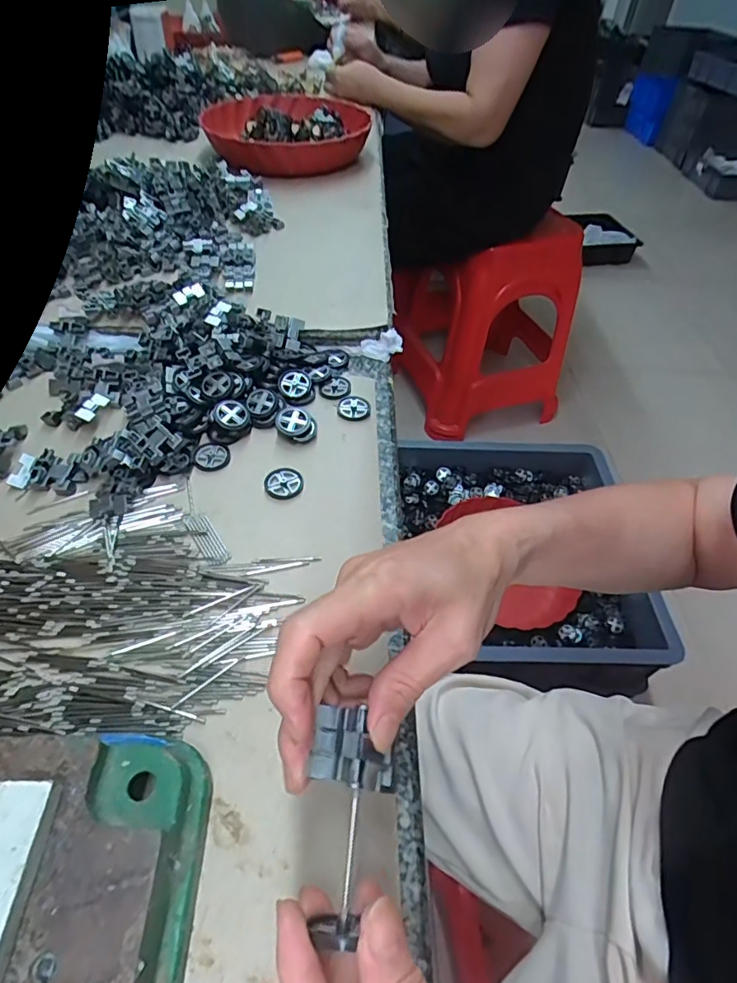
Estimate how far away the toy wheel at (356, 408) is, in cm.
44.0
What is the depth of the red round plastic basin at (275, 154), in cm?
76.6
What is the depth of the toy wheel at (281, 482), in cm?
38.4
